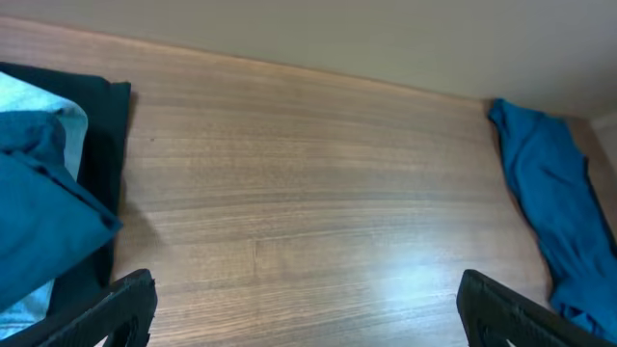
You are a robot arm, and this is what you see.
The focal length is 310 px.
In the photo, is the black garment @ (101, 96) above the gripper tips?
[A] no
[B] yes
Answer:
B
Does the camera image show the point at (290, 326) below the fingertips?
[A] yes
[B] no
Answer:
A
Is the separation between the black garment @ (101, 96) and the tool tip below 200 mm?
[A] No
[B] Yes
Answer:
A
